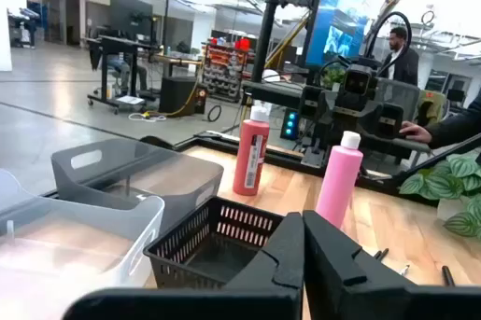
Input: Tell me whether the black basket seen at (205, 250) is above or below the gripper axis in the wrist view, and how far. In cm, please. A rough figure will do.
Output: Around 17cm down, I think.
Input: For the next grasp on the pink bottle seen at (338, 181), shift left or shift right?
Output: It's right for the pink bottle seen at (338, 181).
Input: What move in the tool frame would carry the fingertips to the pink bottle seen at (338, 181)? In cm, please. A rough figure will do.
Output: You'd move 9cm right, 12cm down and 35cm forward.
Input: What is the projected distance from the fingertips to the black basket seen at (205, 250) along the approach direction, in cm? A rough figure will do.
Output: Still 23cm.
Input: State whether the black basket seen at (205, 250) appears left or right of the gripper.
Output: Confirmed: left.
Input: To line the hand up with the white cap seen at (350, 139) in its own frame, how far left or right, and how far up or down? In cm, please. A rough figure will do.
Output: The gripper should go 11cm right and 6cm down.
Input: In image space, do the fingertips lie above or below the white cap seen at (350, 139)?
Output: In the picture, the fingertips are below the white cap seen at (350, 139).
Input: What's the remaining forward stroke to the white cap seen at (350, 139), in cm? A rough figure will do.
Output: 37cm from the fingertips.
